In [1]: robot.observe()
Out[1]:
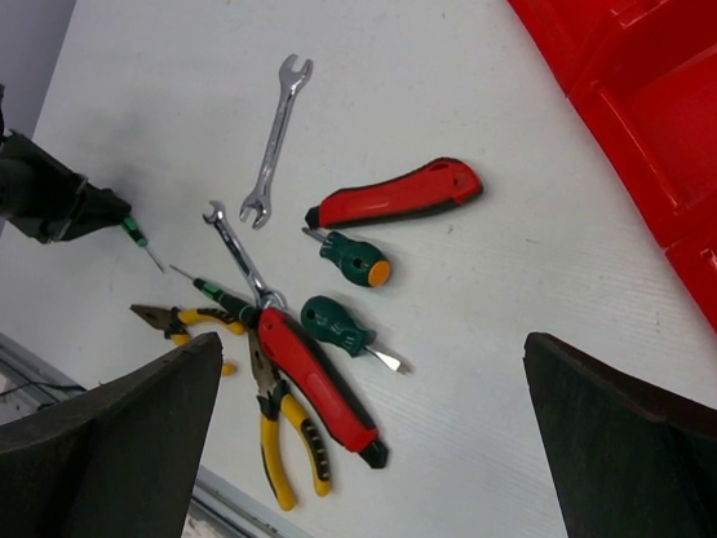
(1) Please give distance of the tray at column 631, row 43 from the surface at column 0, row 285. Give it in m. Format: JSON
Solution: {"value_m": 0.768}
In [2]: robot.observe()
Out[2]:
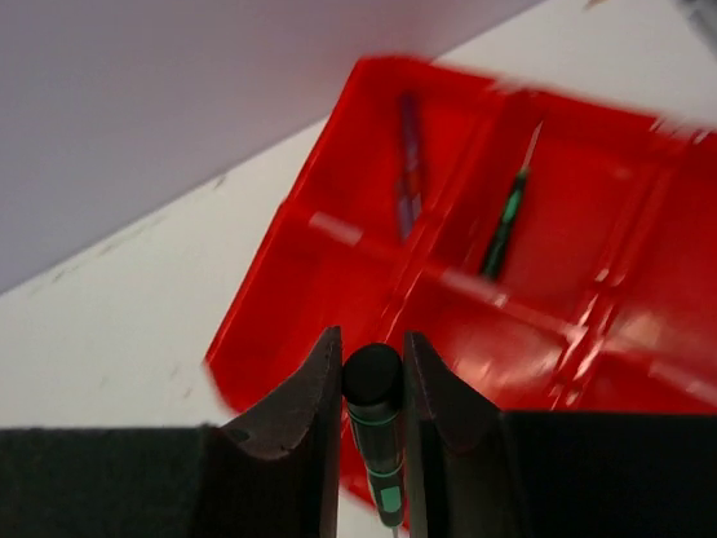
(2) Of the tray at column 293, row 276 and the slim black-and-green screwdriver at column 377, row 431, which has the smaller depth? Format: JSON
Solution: {"value": "slim black-and-green screwdriver"}
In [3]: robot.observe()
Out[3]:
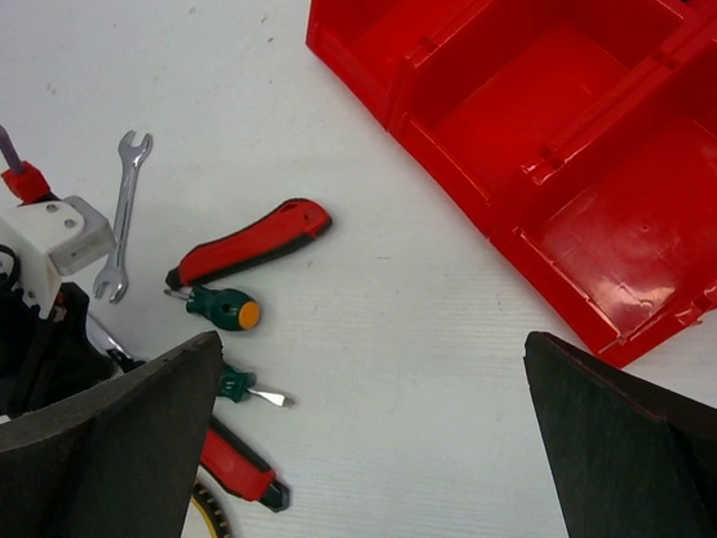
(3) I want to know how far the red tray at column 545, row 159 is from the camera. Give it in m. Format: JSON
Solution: {"value_m": 0.302}
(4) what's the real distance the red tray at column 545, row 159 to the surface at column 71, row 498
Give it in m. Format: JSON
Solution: {"value_m": 0.291}
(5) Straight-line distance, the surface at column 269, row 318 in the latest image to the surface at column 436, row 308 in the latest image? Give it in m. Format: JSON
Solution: {"value_m": 0.136}
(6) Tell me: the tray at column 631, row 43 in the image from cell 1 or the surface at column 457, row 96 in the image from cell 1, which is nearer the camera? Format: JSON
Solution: {"value": "tray at column 631, row 43 in the image from cell 1"}
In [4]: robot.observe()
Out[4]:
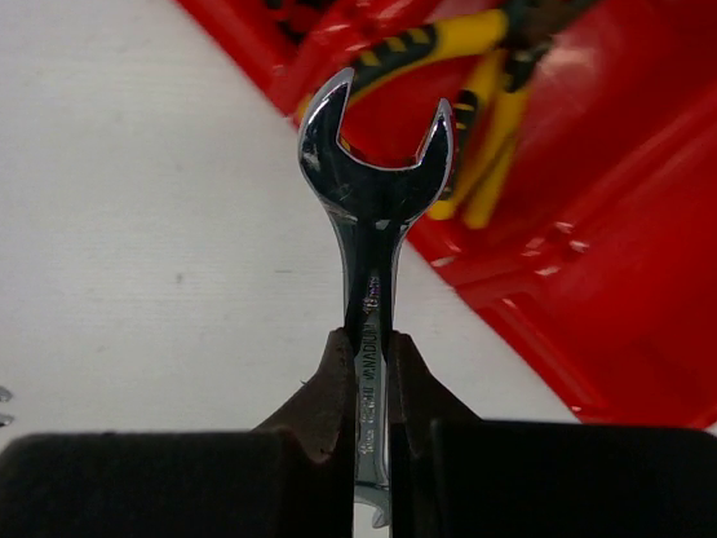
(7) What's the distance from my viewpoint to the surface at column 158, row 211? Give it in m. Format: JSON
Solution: {"value_m": 0.290}
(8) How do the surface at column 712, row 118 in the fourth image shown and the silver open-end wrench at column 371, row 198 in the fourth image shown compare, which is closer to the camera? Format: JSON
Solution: {"value": "silver open-end wrench at column 371, row 198 in the fourth image shown"}
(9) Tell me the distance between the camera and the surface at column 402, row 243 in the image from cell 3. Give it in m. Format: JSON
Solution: {"value_m": 0.399}
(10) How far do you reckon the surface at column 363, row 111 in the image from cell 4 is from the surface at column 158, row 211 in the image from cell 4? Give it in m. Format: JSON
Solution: {"value_m": 0.128}
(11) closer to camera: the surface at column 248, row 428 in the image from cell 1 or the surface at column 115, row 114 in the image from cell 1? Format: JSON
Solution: {"value": "surface at column 248, row 428 in the image from cell 1"}
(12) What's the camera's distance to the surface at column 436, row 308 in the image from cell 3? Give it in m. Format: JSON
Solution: {"value_m": 0.379}
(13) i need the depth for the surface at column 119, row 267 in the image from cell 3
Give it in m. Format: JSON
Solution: {"value_m": 0.472}
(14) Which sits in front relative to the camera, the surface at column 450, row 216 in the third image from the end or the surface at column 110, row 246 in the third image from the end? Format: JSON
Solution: {"value": "surface at column 450, row 216 in the third image from the end"}
